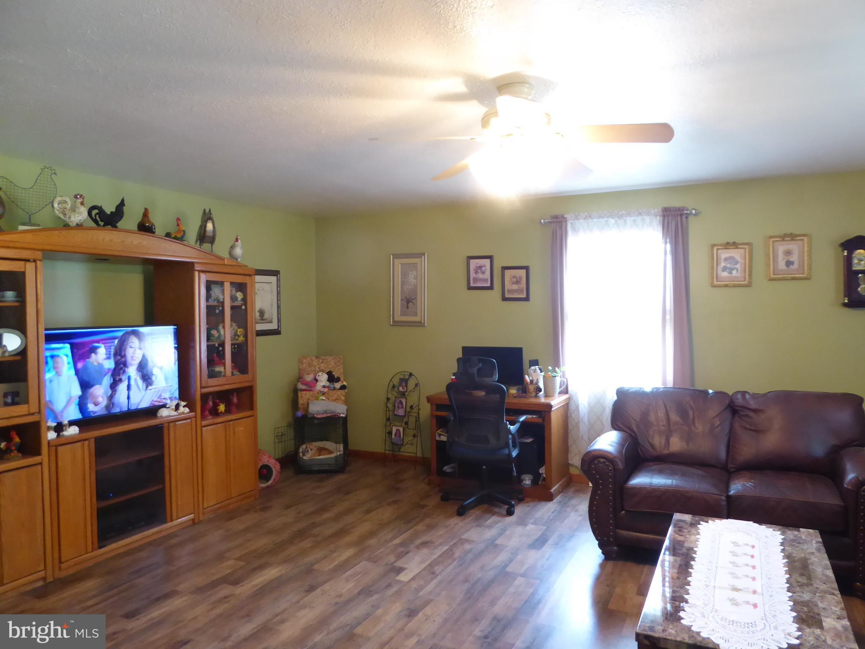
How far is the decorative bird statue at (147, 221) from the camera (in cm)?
397.2
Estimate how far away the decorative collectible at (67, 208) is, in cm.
351.8
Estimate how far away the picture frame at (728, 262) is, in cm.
446.1
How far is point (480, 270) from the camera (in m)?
5.37
